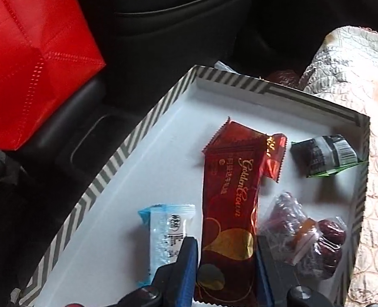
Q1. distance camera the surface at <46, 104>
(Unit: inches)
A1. 8.4 inches

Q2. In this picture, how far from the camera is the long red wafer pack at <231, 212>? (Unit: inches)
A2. 4.4 inches

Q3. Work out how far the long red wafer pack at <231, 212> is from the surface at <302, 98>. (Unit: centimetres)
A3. 21.1 centimetres

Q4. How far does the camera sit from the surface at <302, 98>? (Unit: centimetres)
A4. 26.7 centimetres

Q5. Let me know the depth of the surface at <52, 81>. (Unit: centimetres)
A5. 20.7 centimetres

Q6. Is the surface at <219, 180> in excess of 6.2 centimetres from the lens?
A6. Yes

